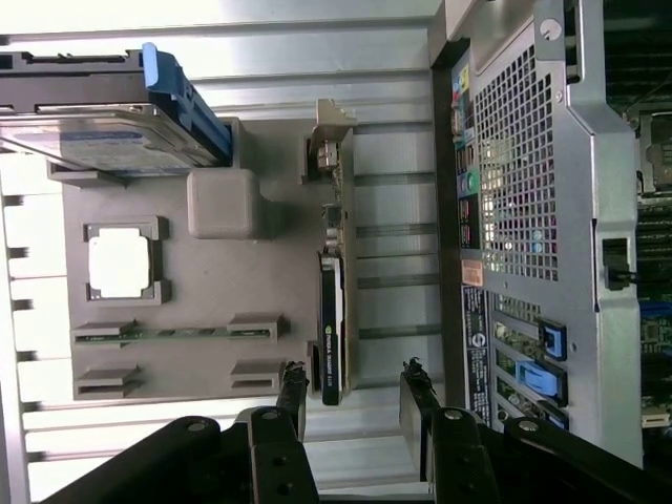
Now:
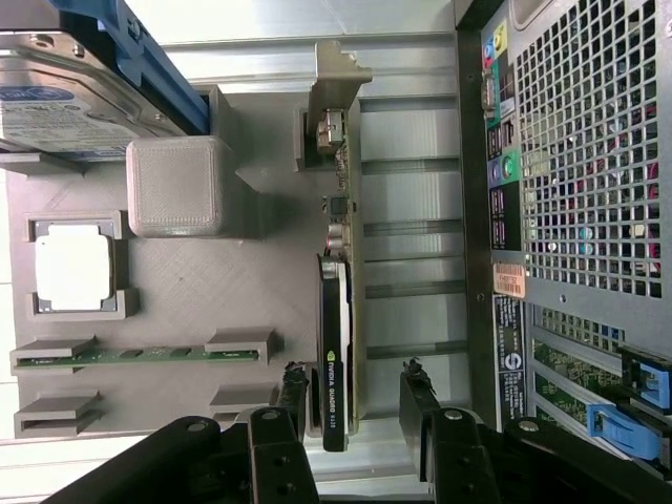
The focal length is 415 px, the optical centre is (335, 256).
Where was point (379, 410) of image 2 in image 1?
[369, 381]
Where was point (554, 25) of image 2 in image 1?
[498, 77]
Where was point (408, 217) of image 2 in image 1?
[394, 221]
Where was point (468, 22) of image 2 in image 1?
[440, 64]
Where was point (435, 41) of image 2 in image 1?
[414, 76]
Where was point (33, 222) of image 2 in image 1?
[86, 225]
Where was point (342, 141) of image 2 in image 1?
[337, 165]
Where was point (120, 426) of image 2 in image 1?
[156, 394]
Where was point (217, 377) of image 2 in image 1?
[236, 352]
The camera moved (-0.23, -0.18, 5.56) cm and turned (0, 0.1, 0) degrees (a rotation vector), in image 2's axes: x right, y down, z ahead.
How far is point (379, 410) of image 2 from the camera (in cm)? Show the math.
Same point in image 1: (369, 381)
Lens distortion: small
Without the rotation = (369, 381) rotated by (0, -0.1, 0) degrees = (368, 381)
Disparity in y = 381 - 410 = -29 px
Pixels from centre = 381 - 256 = 125 px
Depth = (focal length · move down - pixels from centre · move ahead) / disparity = (415 · (-0.18) - 125 · 5.56) / (-29) = (-74.7 - 695) / (-29) = -769.7 / (-29) = 26.5 cm
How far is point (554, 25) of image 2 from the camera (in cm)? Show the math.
Same point in image 1: (498, 77)
Lens distortion: small
Without the rotation = (498, 77) rotated by (0, -0.1, 0) degrees = (497, 77)
Disparity in x = 497 - 554 = -57 px
Pixels from centre = 497 - 335 = 162 px
Depth = (focal length · move right - pixels from centre · move ahead) / disparity = (415 · (-0.23) - 162 · 5.56) / (-57) = (-95.45 - 900.72) / (-57) = -996.17 / (-57) = 17.5 cm
